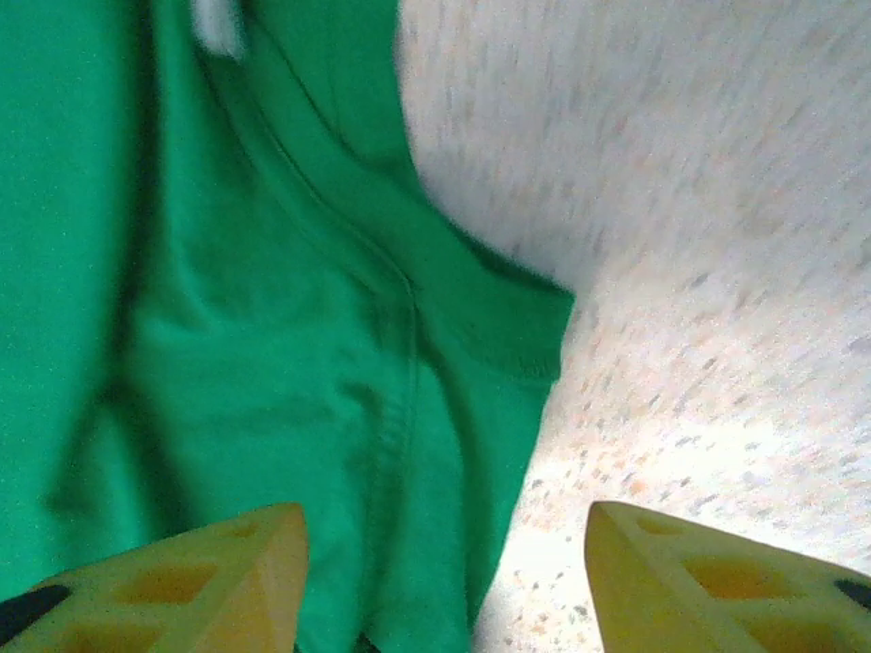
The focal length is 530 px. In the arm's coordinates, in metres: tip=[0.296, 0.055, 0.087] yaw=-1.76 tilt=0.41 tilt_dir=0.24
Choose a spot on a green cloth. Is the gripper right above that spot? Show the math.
Green cloth: pixel (249, 323)
Going straight down, the gripper lands at: (487, 424)
Error right in the picture ~ -0.078 m
Error up in the picture ~ 0.031 m
Picture right, in the arm's axes = (cos(yaw), sin(yaw)) = (cos(-1.76), sin(-1.76)) = (-0.188, -0.982)
Picture up, in the arm's axes = (-sin(yaw), cos(yaw)) = (0.982, -0.188)
Move = error right * picture right + error up * picture up = -0.078 * (-0.188, -0.982) + 0.031 * (0.982, -0.188) = (0.045, 0.071) m
New position = tip + move = (0.296, 0.055) + (0.045, 0.071) = (0.341, 0.126) m
Distance to move = sqrt(0.045**2 + 0.071**2) = 0.084 m
Lined up (within 0.02 m)? 0.084 >= 0.02, so no
